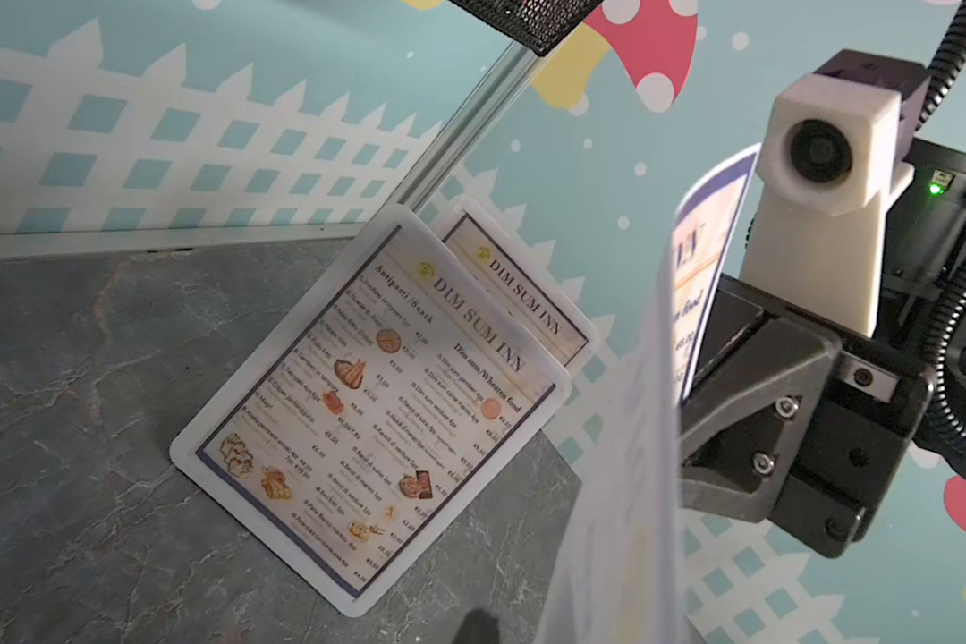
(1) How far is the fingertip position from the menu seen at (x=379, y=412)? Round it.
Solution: 33 centimetres.
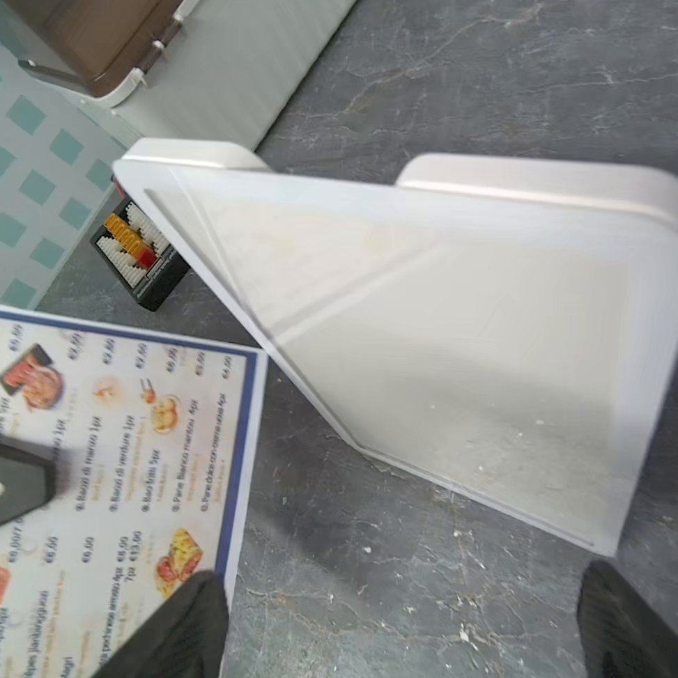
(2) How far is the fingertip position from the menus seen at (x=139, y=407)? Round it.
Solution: 15 centimetres.
